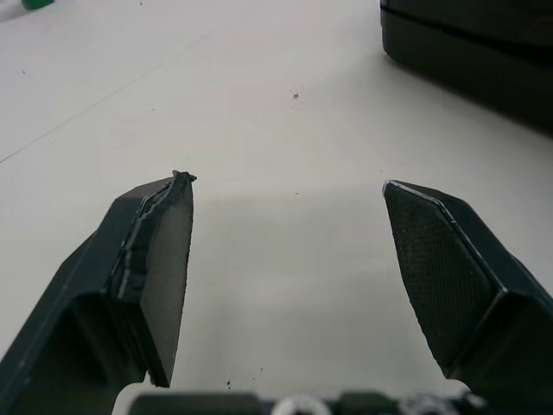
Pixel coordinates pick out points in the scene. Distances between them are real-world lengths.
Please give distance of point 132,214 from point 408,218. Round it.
Approx. 0.06m.
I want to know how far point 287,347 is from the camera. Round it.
Approx. 0.10m.
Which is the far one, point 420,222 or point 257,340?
Point 257,340.
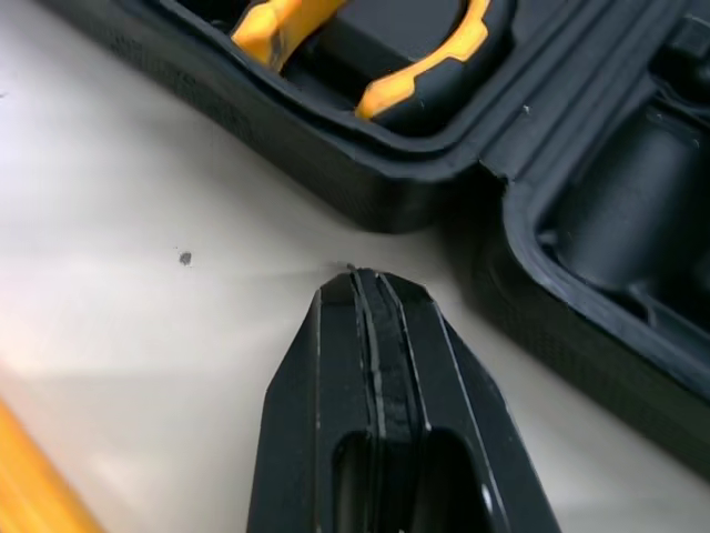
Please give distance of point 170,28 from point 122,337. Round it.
Approx. 0.07m.
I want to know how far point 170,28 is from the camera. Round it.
Approx. 0.09m.
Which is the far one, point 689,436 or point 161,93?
Point 161,93.
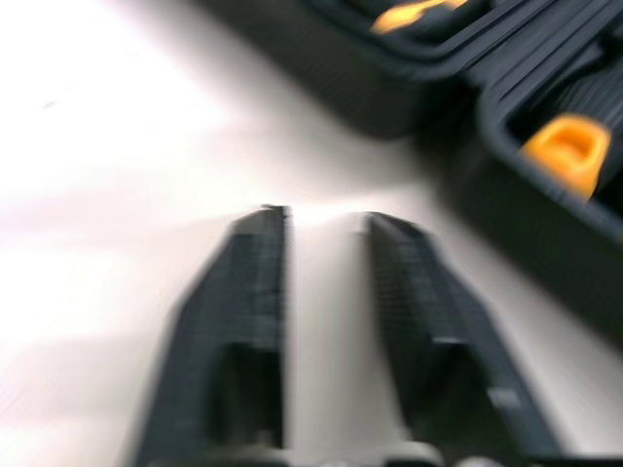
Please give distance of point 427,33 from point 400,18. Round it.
Approx. 0.01m.
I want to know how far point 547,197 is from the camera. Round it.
Approx. 0.08m.
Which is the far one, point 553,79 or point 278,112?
Point 278,112.
